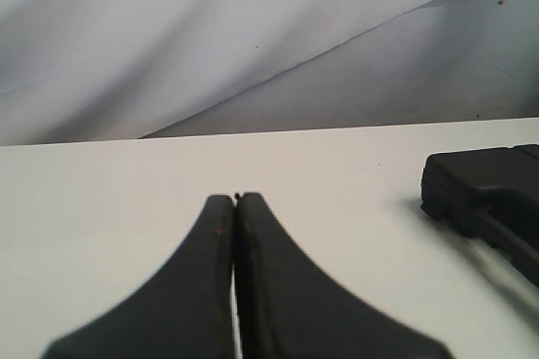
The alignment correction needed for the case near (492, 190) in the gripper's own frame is 25 cm right and 15 cm down.
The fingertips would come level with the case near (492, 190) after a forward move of 31 cm.
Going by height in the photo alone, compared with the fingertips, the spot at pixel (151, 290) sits lower.
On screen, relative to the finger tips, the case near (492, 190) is higher.
